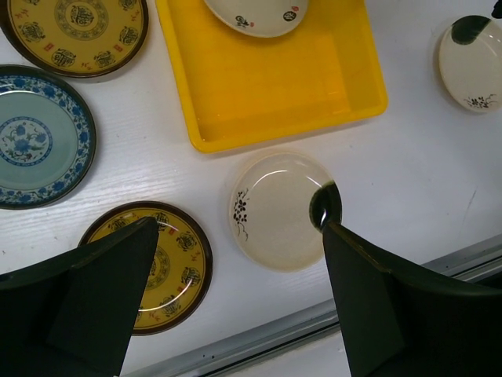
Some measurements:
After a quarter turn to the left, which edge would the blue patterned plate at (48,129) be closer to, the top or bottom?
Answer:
bottom
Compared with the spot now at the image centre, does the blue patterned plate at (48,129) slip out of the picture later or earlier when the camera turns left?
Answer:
later
